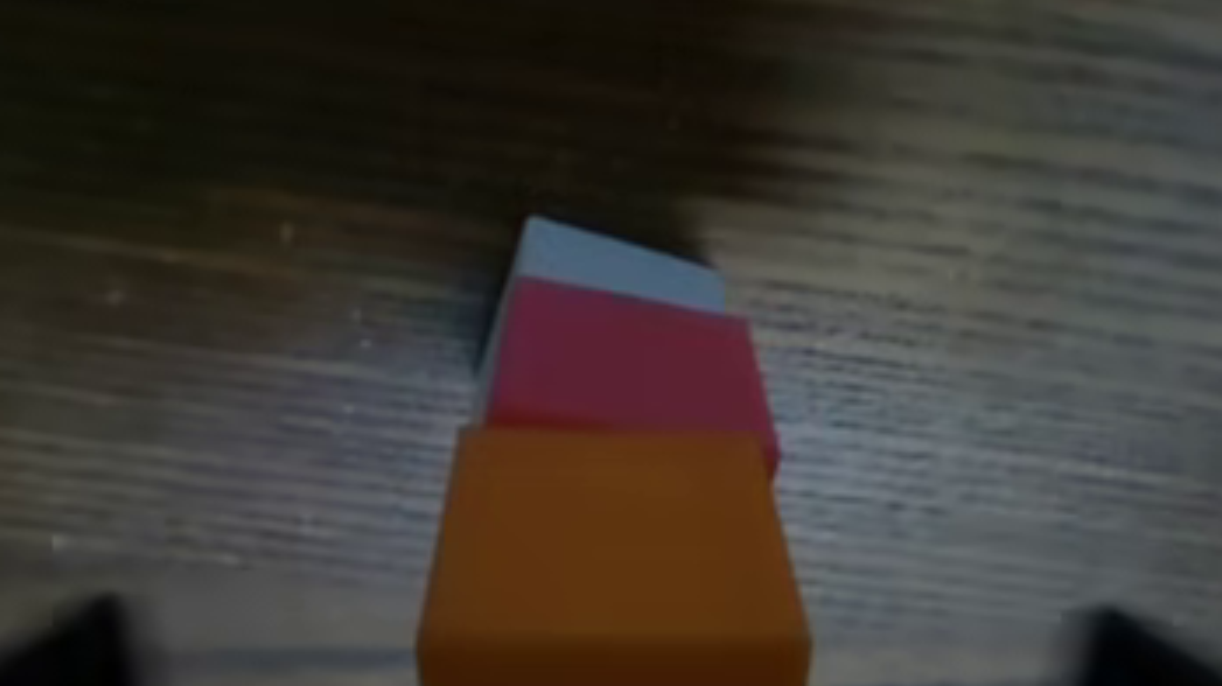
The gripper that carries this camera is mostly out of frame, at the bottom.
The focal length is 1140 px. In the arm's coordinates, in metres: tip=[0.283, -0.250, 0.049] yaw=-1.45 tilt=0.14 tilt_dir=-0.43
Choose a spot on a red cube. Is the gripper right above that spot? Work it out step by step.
Red cube: at (632, 365)
Going straight down, the gripper lands at: (591, 671)
Offset right in the image ≈ 0.004 m
Offset up in the image ≈ 0.018 m
Image right, in the arm's axes = (cos(yaw), sin(yaw)) = (cos(-1.45), sin(-1.45)) = (0.121, -0.993)
Image up, in the arm's axes = (-sin(yaw), cos(yaw)) = (0.993, 0.121)
Move = offset right · image right + offset up · image up = 0.004 · (0.121, -0.993) + 0.018 · (0.993, 0.121) = (0.018, -0.002) m
New position = tip + move = (0.283, -0.250) + (0.018, -0.002) = (0.301, -0.252) m
Length of the move = √(0.018² + (-0.002)²) = 0.018 m
Lined up (within 0.02 m)? 0.018 < 0.02, so yes
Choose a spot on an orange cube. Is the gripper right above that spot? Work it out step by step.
Orange cube: at (614, 635)
Going straight down, the gripper lands at: (591, 671)
Offset right in the image ≈ 0.001 m
Offset up in the image ≈ 0.017 m
Image right, in the arm's axes = (cos(yaw), sin(yaw)) = (cos(-1.45), sin(-1.45)) = (0.121, -0.993)
Image up, in the arm's axes = (-sin(yaw), cos(yaw)) = (0.993, 0.121)
Move = offset right · image right + offset up · image up = 0.001 · (0.121, -0.993) + 0.017 · (0.993, 0.121) = (0.017, 0.001) m
New position = tip + move = (0.283, -0.250) + (0.017, 0.001) = (0.300, -0.249) m
Length of the move = √(0.017² + 0.001²) = 0.017 m
Lined up (within 0.02 m)? 0.017 < 0.02, so yes
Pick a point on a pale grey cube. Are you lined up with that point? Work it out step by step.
Pale grey cube: at (614, 267)
Going straight down, the gripper lands at: (591, 671)
Offset right in the image ≈ 0.003 m
Offset up in the image ≈ 0.017 m
Image right, in the arm's axes = (cos(yaw), sin(yaw)) = (cos(-1.45), sin(-1.45)) = (0.121, -0.993)
Image up, in the arm's axes = (-sin(yaw), cos(yaw)) = (0.993, 0.121)
Move = offset right · image right + offset up · image up = 0.003 · (0.121, -0.993) + 0.017 · (0.993, 0.121) = (0.017, -0.001) m
New position = tip + move = (0.283, -0.250) + (0.017, -0.001) = (0.300, -0.251) m
Length of the move = √(0.017² + (-0.001)²) = 0.017 m
Lined up (within 0.02 m)? 0.017 < 0.02, so yes
